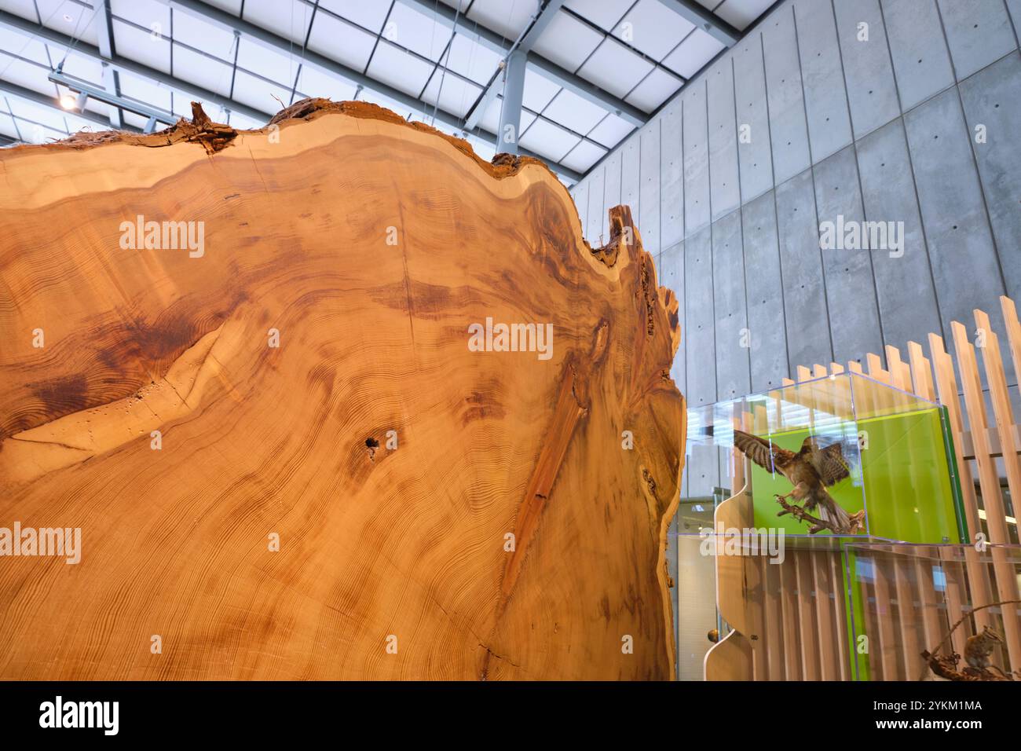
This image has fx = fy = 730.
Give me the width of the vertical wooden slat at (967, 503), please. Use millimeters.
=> 53
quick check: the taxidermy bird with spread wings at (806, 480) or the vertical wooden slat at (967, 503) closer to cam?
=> taxidermy bird with spread wings
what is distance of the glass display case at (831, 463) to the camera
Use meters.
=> 2.100
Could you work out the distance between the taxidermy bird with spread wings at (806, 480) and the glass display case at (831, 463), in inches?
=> 3.8
